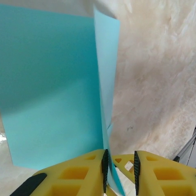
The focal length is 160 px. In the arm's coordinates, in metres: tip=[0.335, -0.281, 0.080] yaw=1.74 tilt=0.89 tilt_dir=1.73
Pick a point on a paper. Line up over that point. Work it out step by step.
Paper: pixel (49, 81)
Where the gripper would land: (60, 118)
Gap right in the picture ≈ -0.003 m
Gap up in the picture ≈ 0.033 m
Picture right, in the arm's axes = (cos(yaw), sin(yaw)) = (cos(1.74), sin(1.74)) = (-0.168, 0.986)
Picture up, in the arm's axes = (-sin(yaw), cos(yaw)) = (-0.986, -0.168)
Move = gap right · picture right + gap up · picture up = -0.003 · (-0.168, 0.986) + 0.033 · (-0.986, -0.168) = (-0.032, -0.009) m
New position = tip + move = (0.335, -0.281) + (-0.032, -0.009) = (0.303, -0.290) m
Distance to move = √((-0.032)² + (-0.009)²) = 0.033 m
Already lined up (within 0.02 m)? 0.033 ≥ 0.02, so no
